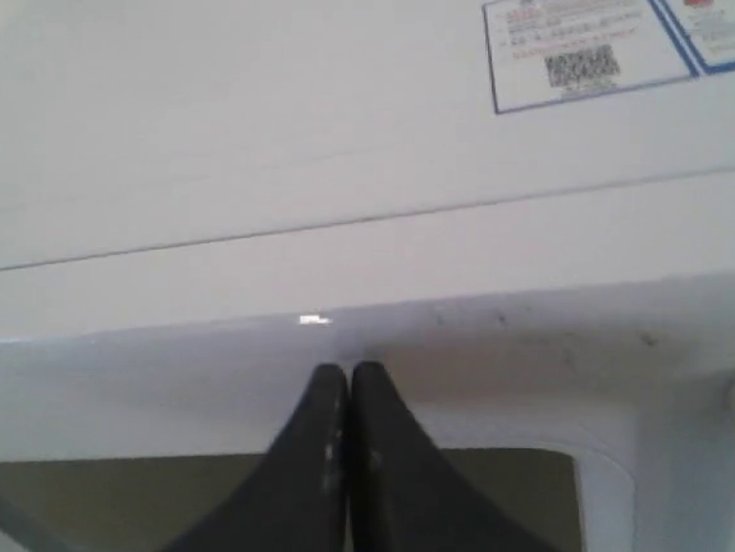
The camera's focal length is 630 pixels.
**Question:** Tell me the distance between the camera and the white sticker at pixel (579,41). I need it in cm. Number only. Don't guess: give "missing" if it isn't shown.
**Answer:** 17.0

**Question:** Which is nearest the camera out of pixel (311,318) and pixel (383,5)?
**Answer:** pixel (311,318)

